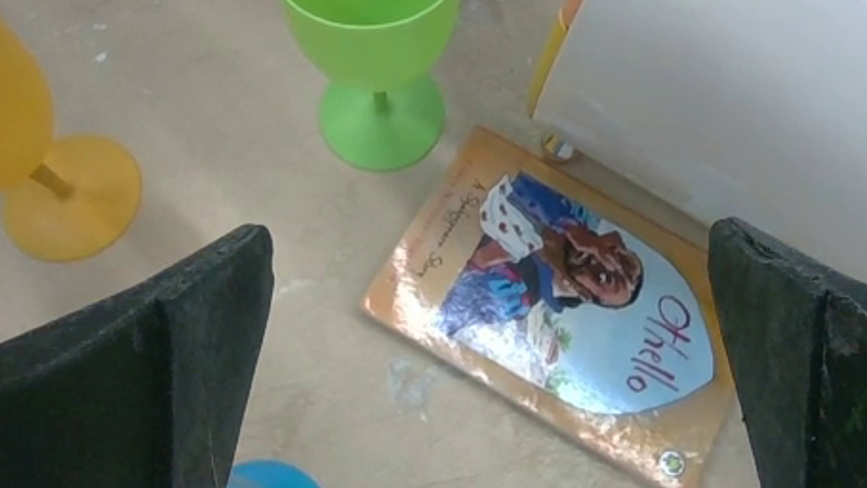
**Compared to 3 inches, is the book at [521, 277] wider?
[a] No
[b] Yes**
[b]

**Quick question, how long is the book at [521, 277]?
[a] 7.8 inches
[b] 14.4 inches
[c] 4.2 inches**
[a]

